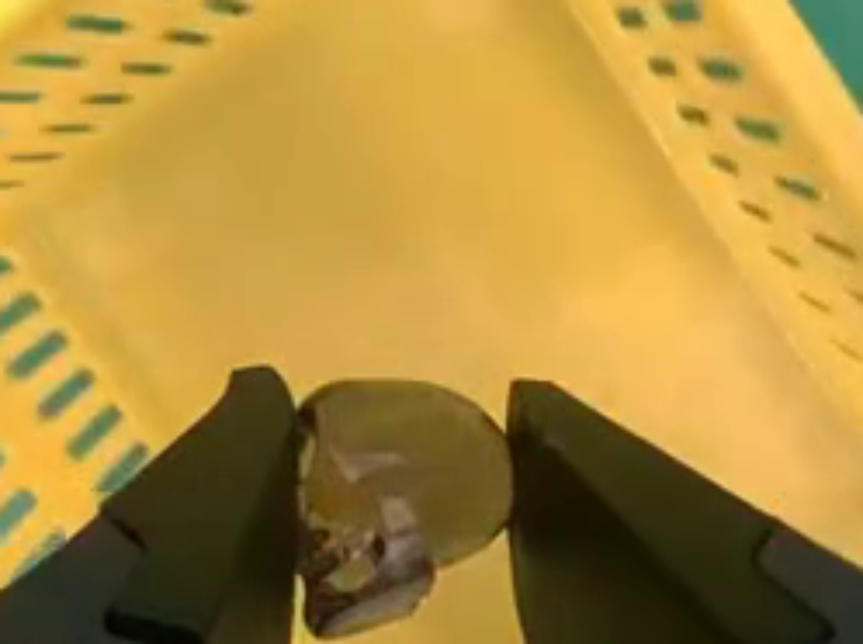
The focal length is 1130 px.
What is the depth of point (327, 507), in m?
0.095
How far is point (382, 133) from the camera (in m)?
0.155
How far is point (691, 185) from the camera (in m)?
0.147
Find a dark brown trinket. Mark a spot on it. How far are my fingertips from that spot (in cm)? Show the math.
Where the fingertips would meet: at (411, 424), depth ≈ 10.9 cm
Dark brown trinket: at (400, 489), depth ≈ 9.5 cm
Forward = object depth - fingertip depth = 9.5 - 10.9 = -1.4 cm
Right of the fingertips ≈ -0.2 cm
Down from the fingertips ≈ 0.3 cm
Distance = √(forward² + right² + down²) = √((-1.4)² + (-0.2)² + 0.3²) = 1.4 cm
